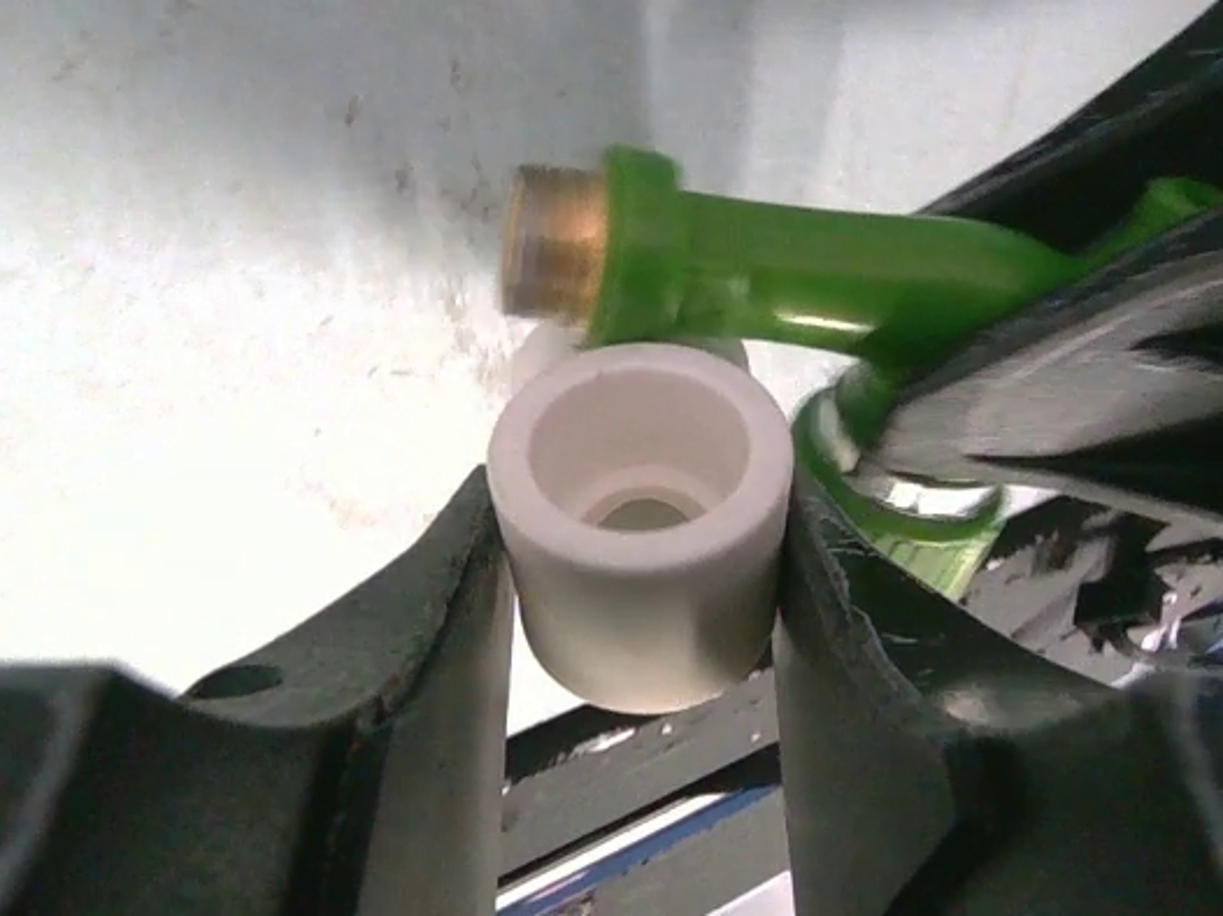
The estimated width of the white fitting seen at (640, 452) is 30mm.
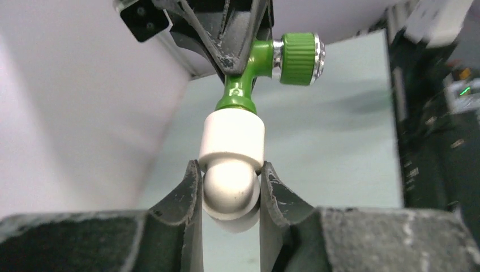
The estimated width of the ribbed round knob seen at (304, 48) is 30mm.
